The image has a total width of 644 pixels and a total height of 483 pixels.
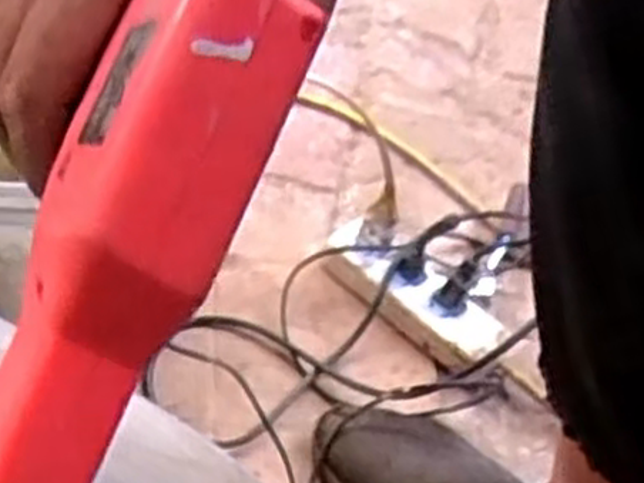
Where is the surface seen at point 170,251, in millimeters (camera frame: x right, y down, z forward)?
(-38, 2, 255)

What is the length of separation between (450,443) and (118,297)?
56.2cm

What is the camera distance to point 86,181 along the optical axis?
0.26 meters

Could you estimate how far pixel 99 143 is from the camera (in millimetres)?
263

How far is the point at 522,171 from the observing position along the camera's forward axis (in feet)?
3.41

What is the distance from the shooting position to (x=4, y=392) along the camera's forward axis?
0.26 meters

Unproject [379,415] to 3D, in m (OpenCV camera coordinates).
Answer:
(0.042, 0.130, 0.780)

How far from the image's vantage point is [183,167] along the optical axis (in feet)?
0.83

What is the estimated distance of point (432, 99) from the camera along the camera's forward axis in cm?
112.0

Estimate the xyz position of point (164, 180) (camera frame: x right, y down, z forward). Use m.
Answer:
(-0.038, -0.015, 0.250)

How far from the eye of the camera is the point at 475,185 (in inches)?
40.68

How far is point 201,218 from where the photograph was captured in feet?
0.85

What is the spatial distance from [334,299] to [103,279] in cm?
64.0

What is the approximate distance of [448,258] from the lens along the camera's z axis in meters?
0.95

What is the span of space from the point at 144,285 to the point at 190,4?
0.07 metres
